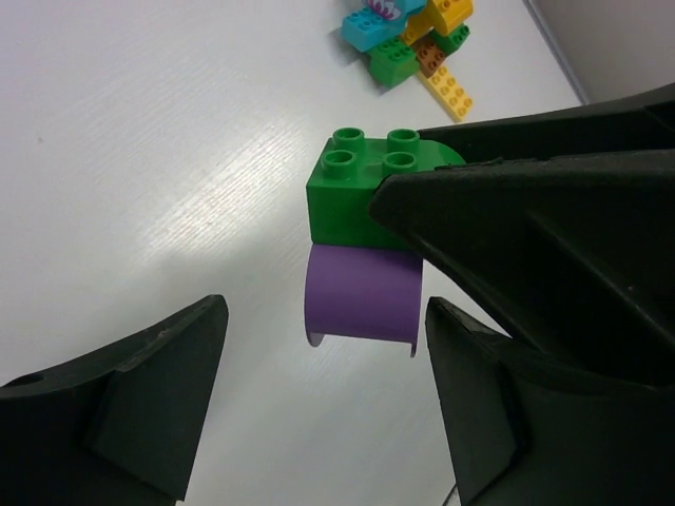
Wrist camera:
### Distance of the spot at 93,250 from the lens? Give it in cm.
~30.7 centimeters

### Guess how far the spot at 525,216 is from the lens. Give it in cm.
~8.9 centimeters

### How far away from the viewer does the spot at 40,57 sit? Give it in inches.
~11.7 inches

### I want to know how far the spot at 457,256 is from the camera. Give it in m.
~0.100 meters

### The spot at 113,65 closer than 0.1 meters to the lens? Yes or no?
no

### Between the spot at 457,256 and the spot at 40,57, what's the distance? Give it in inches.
~13.7 inches

